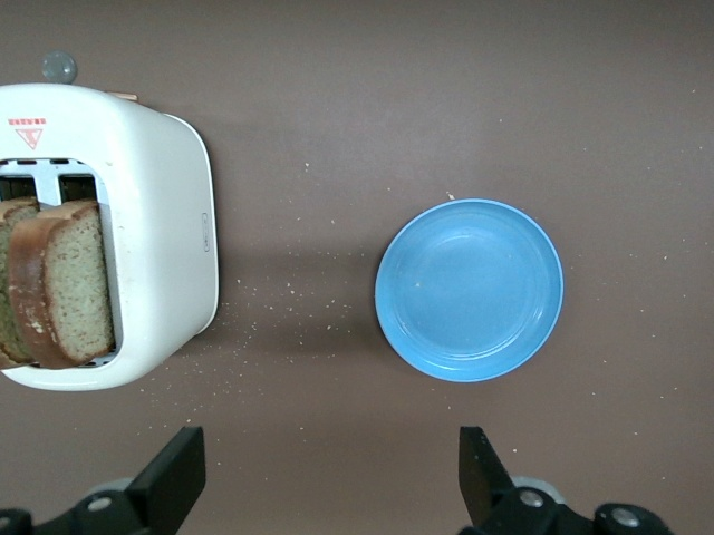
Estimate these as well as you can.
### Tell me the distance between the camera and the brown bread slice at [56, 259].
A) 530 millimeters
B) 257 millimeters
B

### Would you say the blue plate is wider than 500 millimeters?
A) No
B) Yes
A

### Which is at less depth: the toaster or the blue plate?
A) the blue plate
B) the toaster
B

